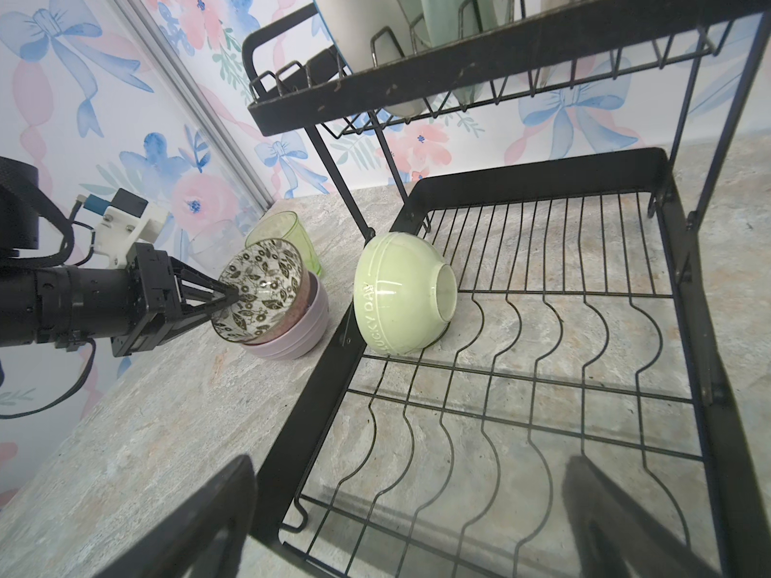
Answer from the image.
Query: Seen in this image, does the gripper lie right or left of the lavender bowl seen at (293, 325)?
Options: right | left
Result: right
Query: Robot gripper question: is the pale green bowl seen at (397, 300) more than 20 in from the fingertips in a straight line?
Options: No | Yes
Result: No
